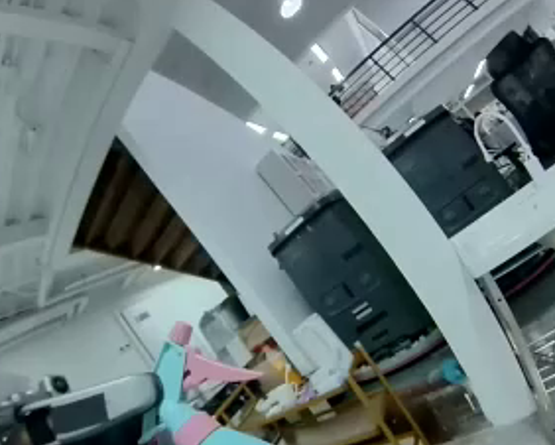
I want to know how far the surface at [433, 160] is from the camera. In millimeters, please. 1481 millimeters
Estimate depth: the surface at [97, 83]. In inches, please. 64.3 inches
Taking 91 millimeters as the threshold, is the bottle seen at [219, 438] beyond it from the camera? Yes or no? yes
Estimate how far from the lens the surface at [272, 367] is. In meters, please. 1.583 meters
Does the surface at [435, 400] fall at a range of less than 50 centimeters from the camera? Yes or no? no
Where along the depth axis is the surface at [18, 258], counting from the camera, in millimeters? 2191 millimeters
